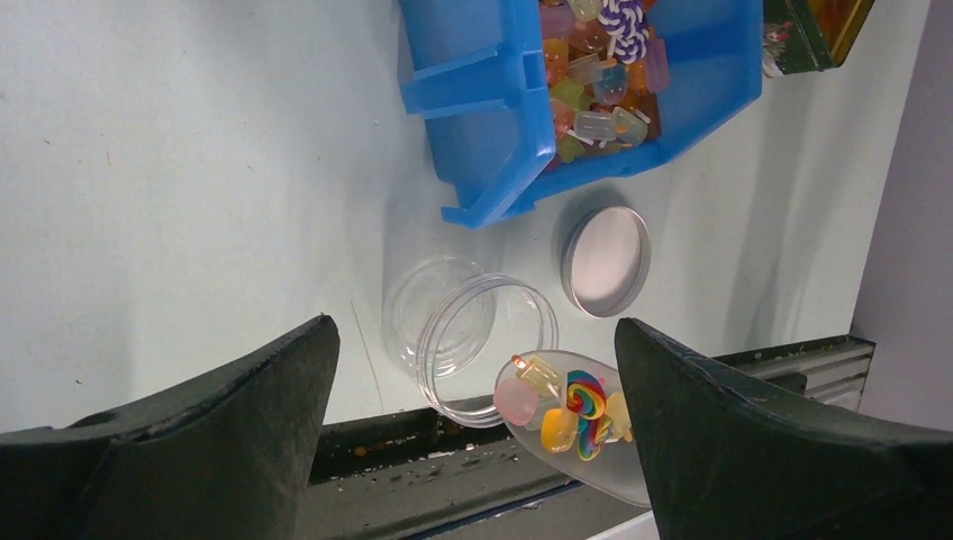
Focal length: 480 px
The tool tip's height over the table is 14 centimeters.
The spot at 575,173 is 5 centimeters above the table.
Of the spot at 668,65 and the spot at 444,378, the spot at 444,378 is lower.
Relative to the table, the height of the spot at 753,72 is 11 centimeters.
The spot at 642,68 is 6 centimeters above the table.
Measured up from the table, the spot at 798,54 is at 4 centimeters.
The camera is 26 centimeters above the table.
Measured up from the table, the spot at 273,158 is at 0 centimeters.
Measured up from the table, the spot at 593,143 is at 5 centimeters.
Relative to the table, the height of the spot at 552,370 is 9 centimeters.
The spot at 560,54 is 5 centimeters above the table.
